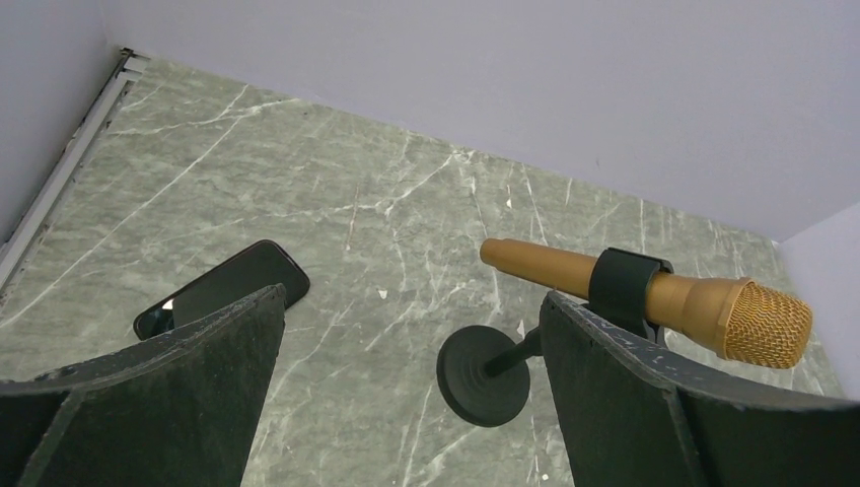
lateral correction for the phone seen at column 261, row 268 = left
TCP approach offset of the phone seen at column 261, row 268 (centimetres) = 18
